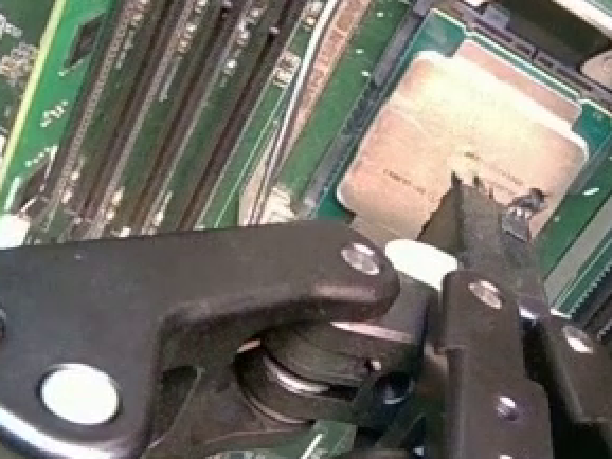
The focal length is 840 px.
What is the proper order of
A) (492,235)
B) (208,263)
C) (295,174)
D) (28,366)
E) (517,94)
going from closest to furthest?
(28,366), (208,263), (492,235), (517,94), (295,174)

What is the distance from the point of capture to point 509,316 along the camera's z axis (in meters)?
0.112

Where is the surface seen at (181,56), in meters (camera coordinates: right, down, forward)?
(-0.025, -0.035, 0.177)

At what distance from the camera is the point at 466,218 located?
5.78 inches

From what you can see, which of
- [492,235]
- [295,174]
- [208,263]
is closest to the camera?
[208,263]

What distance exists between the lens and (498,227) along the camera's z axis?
148 mm

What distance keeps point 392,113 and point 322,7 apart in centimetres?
2.5

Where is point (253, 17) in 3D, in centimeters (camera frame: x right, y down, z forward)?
(-1.0, -4.2, 17.2)

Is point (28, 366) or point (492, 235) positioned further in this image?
point (492, 235)

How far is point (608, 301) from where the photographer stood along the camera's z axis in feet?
0.625

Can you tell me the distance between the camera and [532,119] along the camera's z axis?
166 mm

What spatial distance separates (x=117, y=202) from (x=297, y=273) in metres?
0.101

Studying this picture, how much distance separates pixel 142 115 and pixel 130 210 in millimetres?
23

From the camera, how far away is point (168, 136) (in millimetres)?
185

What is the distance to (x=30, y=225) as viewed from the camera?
0.611 feet

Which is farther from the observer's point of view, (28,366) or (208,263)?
(208,263)

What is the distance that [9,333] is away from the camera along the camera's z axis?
2.86 inches

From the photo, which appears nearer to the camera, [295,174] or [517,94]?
[517,94]

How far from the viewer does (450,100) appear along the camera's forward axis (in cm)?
16.8

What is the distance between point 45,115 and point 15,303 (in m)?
0.096

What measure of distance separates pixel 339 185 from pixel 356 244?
2.69 inches

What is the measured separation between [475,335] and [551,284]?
96 millimetres

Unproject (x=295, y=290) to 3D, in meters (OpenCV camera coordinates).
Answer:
(-0.001, 0.007, 0.098)
